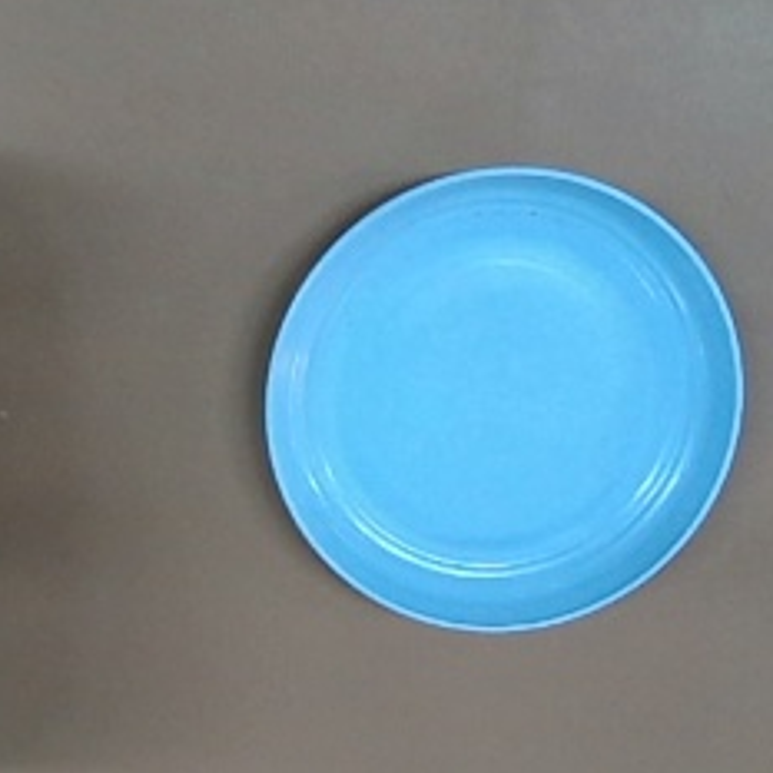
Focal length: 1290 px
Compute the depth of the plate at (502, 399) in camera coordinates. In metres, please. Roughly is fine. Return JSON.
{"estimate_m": 0.55}
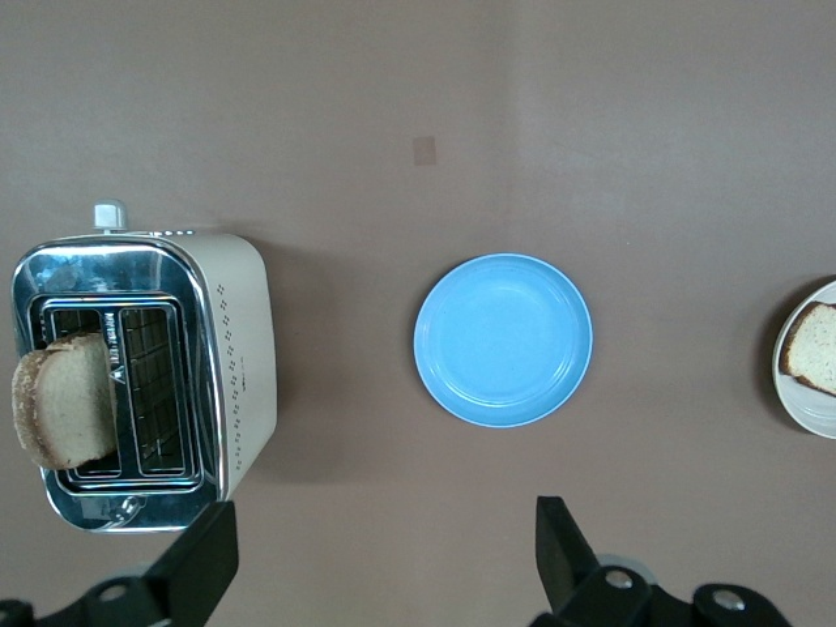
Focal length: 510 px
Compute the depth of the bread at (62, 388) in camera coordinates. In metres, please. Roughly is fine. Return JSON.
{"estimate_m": 0.37}
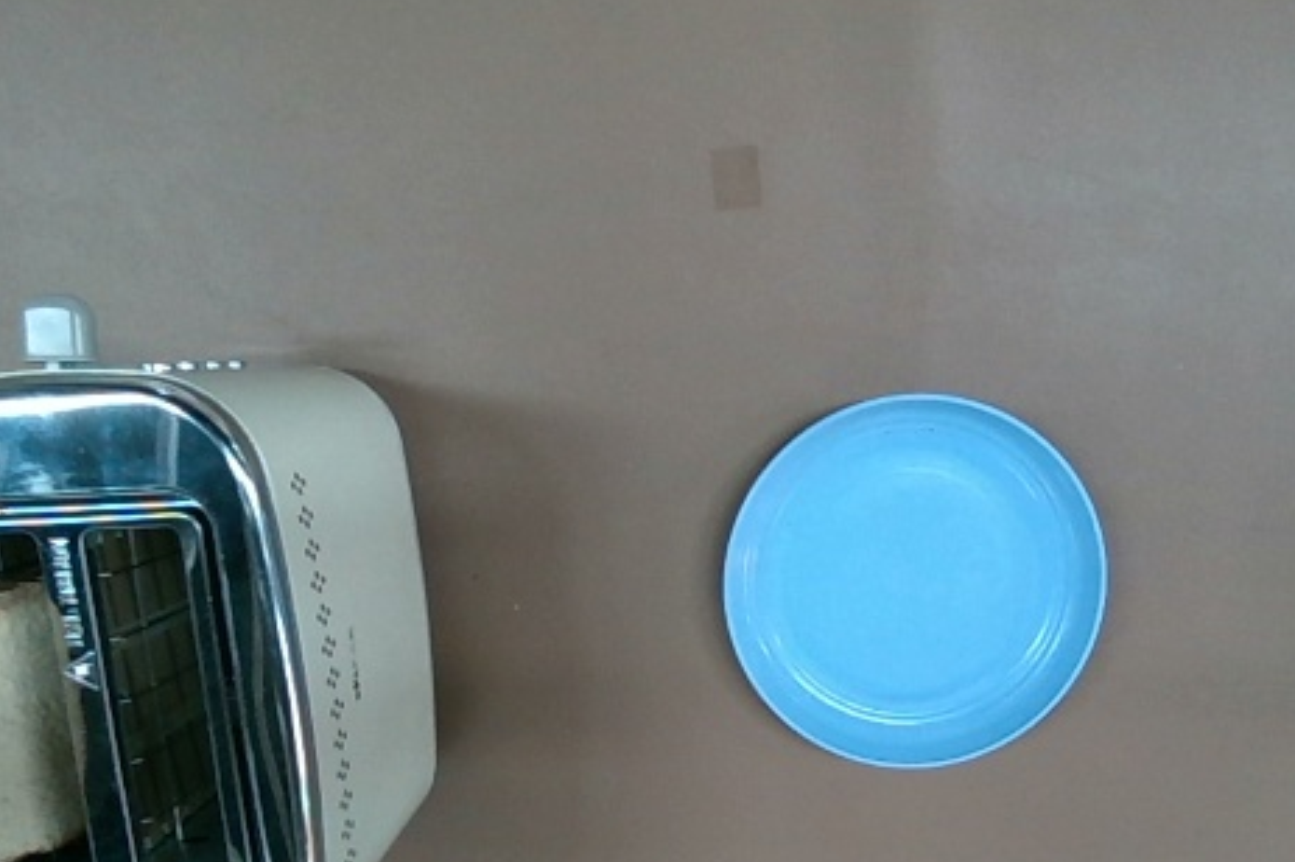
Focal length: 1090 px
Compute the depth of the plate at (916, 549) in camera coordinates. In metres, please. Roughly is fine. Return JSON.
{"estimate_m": 0.57}
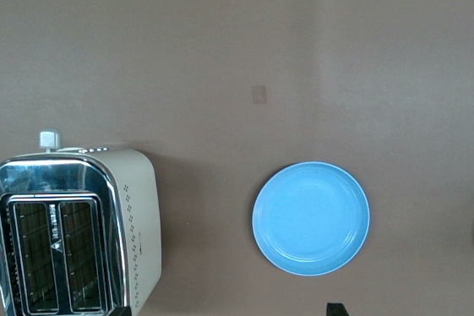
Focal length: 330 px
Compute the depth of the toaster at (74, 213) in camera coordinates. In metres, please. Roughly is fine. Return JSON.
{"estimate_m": 0.40}
